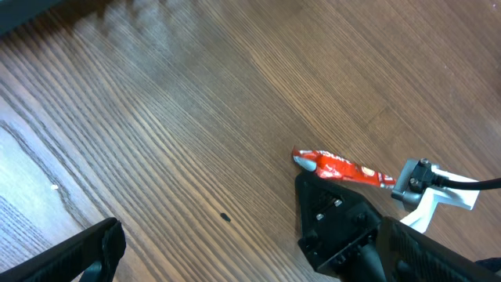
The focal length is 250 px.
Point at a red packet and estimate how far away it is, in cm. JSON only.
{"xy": [333, 168], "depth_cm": 27.7}
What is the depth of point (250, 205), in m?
0.28
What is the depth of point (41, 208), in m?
0.24
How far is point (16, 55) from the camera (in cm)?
24.6
